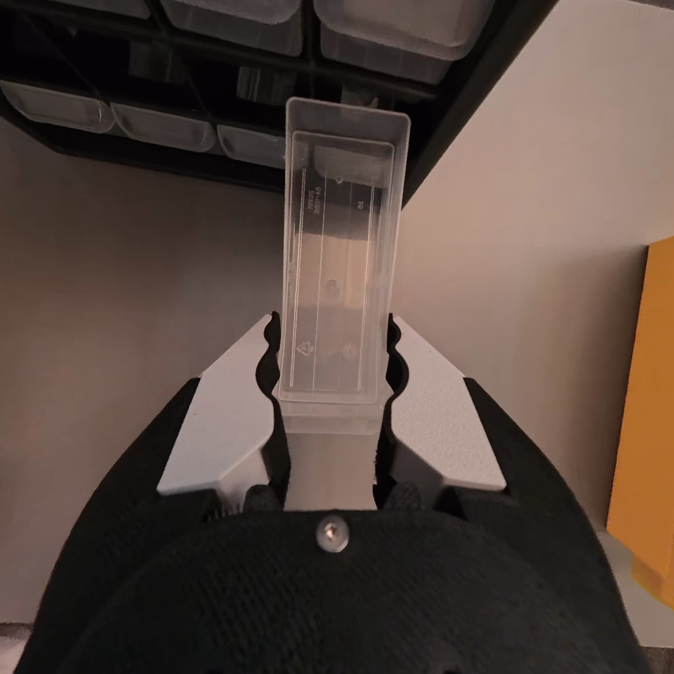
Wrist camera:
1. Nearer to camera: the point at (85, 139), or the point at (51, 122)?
point at (51, 122)
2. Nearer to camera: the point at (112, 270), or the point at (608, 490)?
point at (112, 270)
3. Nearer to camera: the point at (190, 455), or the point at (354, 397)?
point at (190, 455)
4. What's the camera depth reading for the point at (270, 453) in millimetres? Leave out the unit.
71
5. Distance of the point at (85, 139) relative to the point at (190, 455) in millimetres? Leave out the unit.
254
